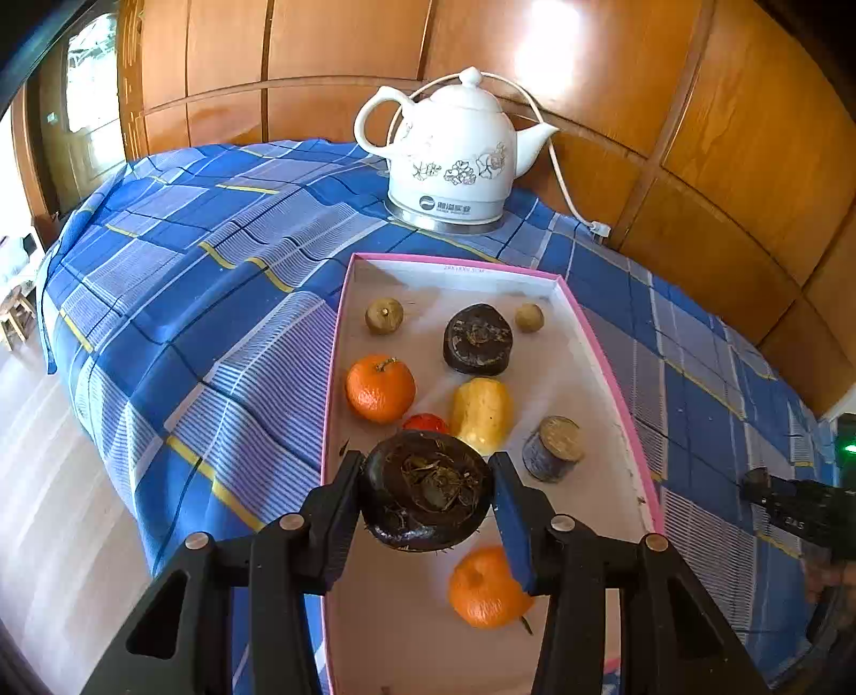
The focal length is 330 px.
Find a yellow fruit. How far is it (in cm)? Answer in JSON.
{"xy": [482, 409], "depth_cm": 17.9}
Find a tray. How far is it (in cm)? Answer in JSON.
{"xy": [394, 633], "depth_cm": 12.3}
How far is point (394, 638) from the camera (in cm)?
12.1
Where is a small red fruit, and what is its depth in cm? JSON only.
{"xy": [435, 421], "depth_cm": 17.5}
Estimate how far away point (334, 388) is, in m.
0.177
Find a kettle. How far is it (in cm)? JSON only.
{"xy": [456, 155], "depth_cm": 28.0}
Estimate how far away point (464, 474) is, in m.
0.104
